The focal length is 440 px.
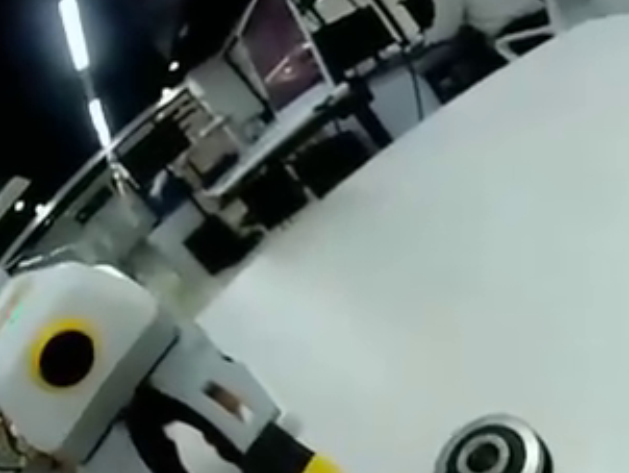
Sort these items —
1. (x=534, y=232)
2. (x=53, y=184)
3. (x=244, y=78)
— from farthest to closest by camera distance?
(x=244, y=78), (x=53, y=184), (x=534, y=232)

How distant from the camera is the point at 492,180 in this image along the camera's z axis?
364 millimetres

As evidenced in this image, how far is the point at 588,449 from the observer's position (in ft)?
0.41

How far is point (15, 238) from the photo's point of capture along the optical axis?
452.7 centimetres

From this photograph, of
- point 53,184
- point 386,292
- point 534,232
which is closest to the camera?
point 534,232

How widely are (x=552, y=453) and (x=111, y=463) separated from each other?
17.9cm

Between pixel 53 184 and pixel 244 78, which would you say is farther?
pixel 244 78

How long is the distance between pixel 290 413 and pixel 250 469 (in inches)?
5.05

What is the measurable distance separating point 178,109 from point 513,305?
18.127 feet

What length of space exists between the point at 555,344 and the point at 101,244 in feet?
17.56

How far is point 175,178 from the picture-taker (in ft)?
11.92

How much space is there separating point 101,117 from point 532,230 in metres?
5.14

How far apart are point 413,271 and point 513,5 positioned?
1864 mm

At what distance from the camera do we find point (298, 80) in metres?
0.75

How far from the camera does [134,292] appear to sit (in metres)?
0.16

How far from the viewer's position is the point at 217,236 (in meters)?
3.64

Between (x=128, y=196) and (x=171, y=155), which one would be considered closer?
(x=171, y=155)

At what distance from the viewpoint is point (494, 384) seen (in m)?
0.18

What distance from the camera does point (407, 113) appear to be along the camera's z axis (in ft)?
6.67

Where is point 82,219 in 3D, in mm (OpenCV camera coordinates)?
(-2768, -368, 4816)

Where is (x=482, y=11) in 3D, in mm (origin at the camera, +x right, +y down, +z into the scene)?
(675, -1054, 1690)

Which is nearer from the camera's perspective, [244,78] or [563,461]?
[563,461]

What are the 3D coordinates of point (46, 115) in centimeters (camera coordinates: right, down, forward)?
(-259.4, -137.2, 368.1)
